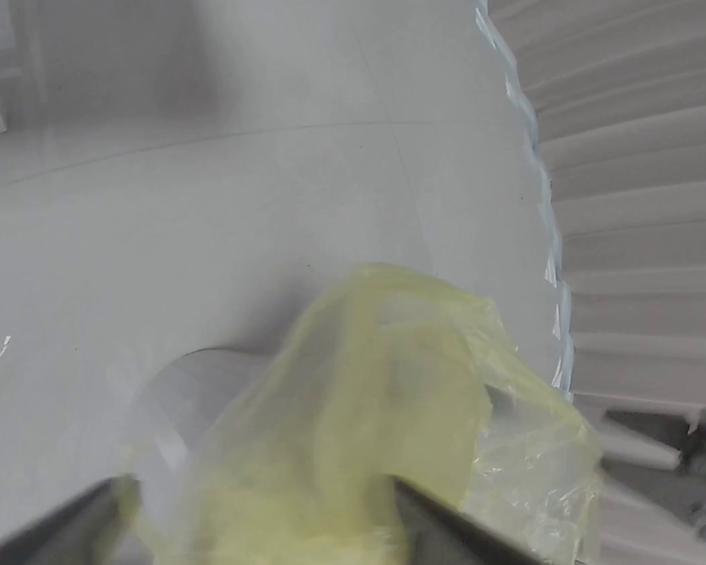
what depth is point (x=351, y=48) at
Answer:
0.541 meters.
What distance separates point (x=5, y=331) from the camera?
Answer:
Somewhere near 0.208 meters.
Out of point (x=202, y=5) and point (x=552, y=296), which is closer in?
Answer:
Looks like point (x=202, y=5).
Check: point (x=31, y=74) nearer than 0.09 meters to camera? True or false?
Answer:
false
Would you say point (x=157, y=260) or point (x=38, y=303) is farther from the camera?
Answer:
Point (x=157, y=260), it's more distant.
